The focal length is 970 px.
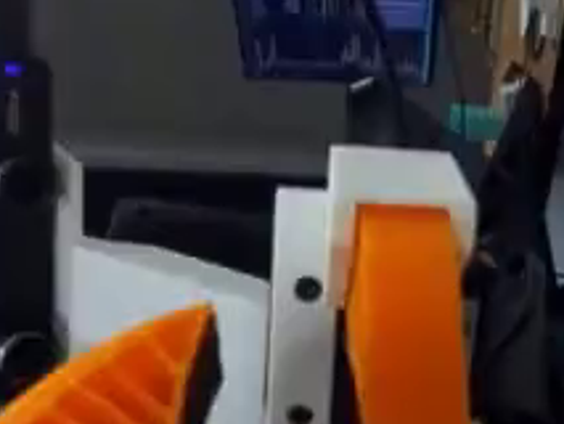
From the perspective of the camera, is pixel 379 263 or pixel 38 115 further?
pixel 38 115

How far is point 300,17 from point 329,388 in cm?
102.5

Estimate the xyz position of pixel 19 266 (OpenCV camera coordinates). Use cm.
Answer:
(-8.5, 1.8, 32.9)

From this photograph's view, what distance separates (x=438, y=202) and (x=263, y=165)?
1965mm

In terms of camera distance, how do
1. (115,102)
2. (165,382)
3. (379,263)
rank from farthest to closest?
(115,102) > (379,263) > (165,382)

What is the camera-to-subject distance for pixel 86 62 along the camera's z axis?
2.165 meters

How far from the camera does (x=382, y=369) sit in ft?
0.571

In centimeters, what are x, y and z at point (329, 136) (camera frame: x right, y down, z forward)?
(10.6, -16.1, 210.7)

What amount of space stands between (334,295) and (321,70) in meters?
1.073

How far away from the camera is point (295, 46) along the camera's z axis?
4.191ft

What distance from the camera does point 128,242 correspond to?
1.096 feet

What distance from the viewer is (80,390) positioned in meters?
0.150

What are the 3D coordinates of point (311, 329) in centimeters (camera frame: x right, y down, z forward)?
(0.8, 3.2, 26.3)

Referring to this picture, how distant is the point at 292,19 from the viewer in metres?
1.254

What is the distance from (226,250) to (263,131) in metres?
1.798

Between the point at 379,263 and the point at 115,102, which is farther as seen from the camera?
the point at 115,102

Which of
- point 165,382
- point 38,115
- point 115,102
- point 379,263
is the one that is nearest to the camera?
point 165,382

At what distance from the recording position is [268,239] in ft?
1.131

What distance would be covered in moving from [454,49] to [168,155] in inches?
36.11

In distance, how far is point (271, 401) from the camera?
269 mm

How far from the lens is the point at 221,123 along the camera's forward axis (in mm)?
2150

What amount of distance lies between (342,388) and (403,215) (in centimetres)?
8.3
